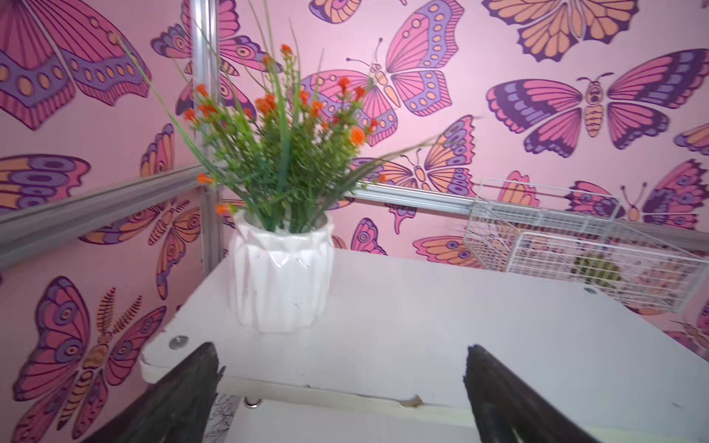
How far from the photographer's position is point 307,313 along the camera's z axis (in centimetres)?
20.3

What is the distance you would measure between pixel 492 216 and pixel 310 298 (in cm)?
44.2

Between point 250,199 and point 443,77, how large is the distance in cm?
42.5

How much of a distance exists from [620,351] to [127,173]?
1.929ft

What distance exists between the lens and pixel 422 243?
1.816ft

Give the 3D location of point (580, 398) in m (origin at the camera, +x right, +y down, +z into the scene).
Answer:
(0.176, 0.126, 0.183)

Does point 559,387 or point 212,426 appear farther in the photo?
point 212,426

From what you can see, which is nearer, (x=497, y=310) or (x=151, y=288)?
(x=497, y=310)

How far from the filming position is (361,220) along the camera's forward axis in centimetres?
55.0

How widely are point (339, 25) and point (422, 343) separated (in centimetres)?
48.2

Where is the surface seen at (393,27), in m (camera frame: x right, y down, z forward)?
(0.089, -0.309, 0.432)

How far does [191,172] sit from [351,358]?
0.41 meters

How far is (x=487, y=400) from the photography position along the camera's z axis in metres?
0.09

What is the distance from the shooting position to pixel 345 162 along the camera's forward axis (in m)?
0.18

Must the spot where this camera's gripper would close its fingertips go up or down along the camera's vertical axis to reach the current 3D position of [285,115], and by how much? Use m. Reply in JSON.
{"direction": "up", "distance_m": 0.116}

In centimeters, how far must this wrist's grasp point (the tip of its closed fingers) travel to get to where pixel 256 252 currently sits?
10.8

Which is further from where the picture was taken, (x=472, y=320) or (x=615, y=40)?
(x=615, y=40)

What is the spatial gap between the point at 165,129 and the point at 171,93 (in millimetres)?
57

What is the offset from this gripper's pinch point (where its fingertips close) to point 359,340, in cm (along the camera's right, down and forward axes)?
(1.4, 4.6, 11.0)

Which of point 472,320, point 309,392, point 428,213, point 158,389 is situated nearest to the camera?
point 158,389

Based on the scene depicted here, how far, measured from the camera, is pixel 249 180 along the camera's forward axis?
7.07 inches

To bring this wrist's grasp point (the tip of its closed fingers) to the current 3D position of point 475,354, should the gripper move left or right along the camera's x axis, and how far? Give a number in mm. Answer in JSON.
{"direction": "right", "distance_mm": 50}

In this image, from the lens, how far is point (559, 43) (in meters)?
0.42

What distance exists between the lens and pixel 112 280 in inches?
12.91

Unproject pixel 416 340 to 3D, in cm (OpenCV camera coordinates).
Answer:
(6.3, 9.9, 21.2)

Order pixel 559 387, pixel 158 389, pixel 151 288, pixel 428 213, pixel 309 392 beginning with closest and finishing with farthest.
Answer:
1. pixel 158 389
2. pixel 309 392
3. pixel 559 387
4. pixel 151 288
5. pixel 428 213

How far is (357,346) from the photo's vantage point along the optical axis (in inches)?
7.89
